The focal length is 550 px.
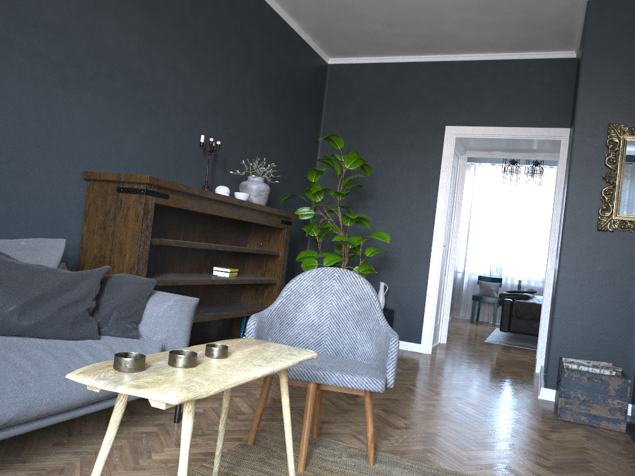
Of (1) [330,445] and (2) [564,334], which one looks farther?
(2) [564,334]

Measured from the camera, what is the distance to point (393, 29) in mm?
5077

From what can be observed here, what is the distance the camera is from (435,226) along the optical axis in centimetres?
548

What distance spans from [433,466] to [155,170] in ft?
8.06

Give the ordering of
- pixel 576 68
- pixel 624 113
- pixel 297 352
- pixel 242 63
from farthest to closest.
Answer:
pixel 576 68 > pixel 242 63 > pixel 624 113 > pixel 297 352

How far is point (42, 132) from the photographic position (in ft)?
9.12

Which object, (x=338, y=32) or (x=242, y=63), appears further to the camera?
(x=338, y=32)

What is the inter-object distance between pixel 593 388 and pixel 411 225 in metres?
2.59

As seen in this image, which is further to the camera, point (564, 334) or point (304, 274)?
point (564, 334)

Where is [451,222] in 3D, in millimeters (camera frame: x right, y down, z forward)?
(1518, -279, 6246)

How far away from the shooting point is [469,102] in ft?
17.9

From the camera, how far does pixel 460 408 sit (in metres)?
3.45

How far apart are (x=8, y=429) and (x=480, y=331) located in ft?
23.4

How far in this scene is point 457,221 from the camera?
634cm

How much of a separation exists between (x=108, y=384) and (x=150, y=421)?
1498mm

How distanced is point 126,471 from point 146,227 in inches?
52.6

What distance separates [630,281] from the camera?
385 centimetres

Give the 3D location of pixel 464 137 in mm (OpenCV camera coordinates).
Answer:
(1457, -1083, 5464)

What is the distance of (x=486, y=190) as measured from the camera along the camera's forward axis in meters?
9.71

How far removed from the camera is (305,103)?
562cm

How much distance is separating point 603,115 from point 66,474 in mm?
3985

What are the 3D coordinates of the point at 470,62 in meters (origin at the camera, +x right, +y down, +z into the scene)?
(1.53, -1.83, 5.47)

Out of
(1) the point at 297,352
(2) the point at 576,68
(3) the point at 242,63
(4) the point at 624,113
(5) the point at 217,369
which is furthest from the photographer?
(2) the point at 576,68
